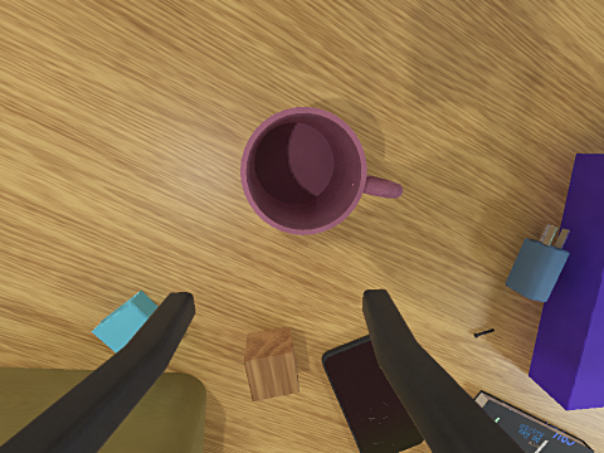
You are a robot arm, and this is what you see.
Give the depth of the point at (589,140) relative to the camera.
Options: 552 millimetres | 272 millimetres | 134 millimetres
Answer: 272 millimetres
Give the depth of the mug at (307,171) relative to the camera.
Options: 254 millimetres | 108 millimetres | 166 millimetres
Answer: 254 millimetres
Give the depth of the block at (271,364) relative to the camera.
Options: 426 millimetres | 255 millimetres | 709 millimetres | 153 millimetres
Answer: 255 millimetres
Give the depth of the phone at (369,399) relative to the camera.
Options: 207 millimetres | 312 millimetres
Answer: 312 millimetres
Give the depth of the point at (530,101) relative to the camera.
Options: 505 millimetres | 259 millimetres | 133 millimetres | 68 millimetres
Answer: 259 millimetres
